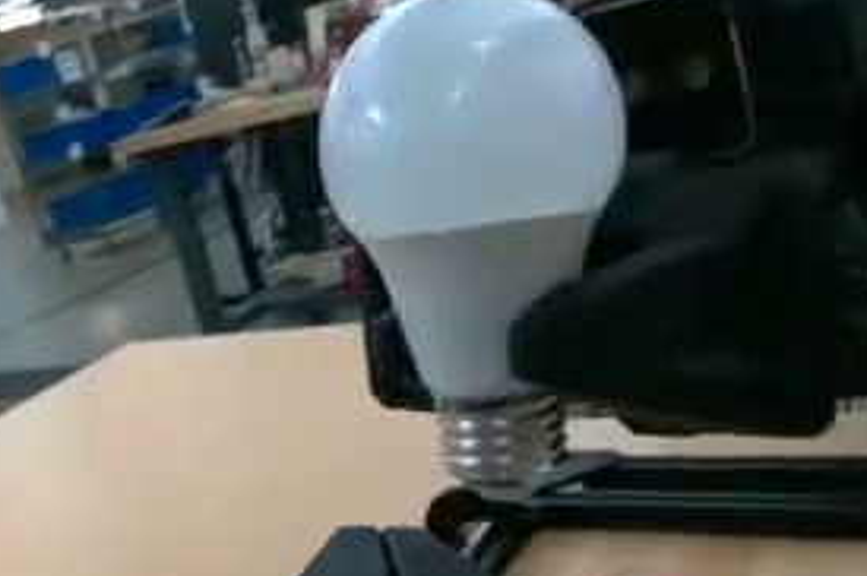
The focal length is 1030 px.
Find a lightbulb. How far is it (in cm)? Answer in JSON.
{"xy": [473, 118], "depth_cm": 17.5}
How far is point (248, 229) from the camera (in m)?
3.530
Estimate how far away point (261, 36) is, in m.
2.787
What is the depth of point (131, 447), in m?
1.060
